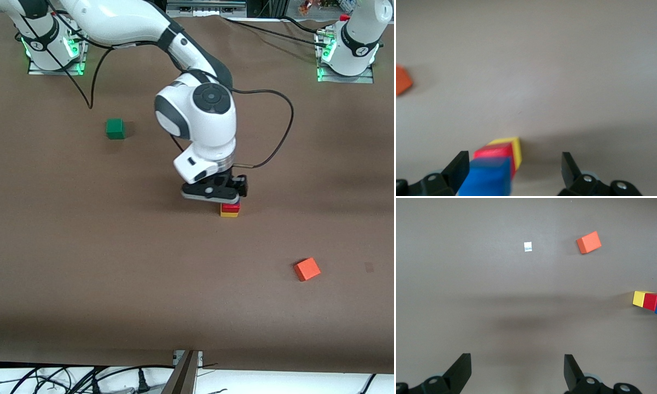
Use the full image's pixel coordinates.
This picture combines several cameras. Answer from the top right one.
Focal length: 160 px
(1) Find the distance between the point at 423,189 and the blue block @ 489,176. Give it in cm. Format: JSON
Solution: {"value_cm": 8.4}
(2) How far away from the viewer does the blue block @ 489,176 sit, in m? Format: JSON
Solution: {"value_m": 0.169}
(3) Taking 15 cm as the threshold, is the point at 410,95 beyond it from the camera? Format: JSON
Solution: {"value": true}
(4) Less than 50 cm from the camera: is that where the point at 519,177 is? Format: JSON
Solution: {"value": true}
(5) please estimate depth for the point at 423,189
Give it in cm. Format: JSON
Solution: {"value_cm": 9.3}
